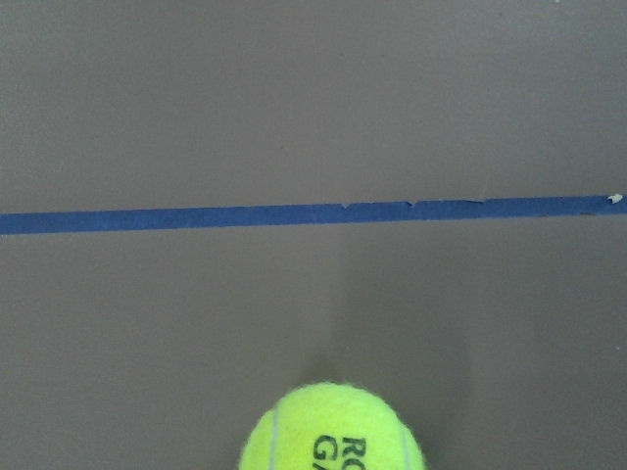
estimated 3D distance, the tennis ball @ (332, 436) to the surface at (61, 442): 5.3 in
the tennis ball @ (332, 436)/the surface at (75, 92) farther from lens: the surface at (75, 92)
camera range to the surface at (486, 421): 8.3 in
